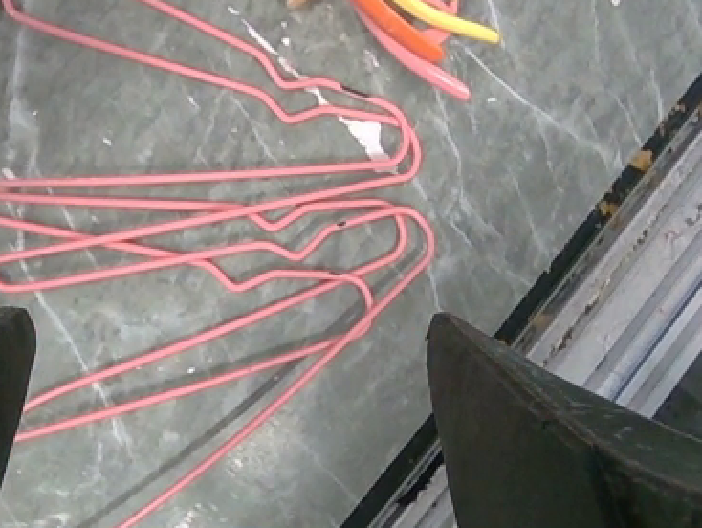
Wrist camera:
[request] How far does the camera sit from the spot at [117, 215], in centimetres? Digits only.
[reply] 35.6
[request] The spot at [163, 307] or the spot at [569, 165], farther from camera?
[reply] spot at [569, 165]
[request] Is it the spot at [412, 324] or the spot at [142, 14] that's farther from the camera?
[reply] spot at [412, 324]
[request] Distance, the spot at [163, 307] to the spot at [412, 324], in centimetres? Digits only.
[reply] 13.5
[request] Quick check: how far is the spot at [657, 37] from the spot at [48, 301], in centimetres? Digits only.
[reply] 37.8
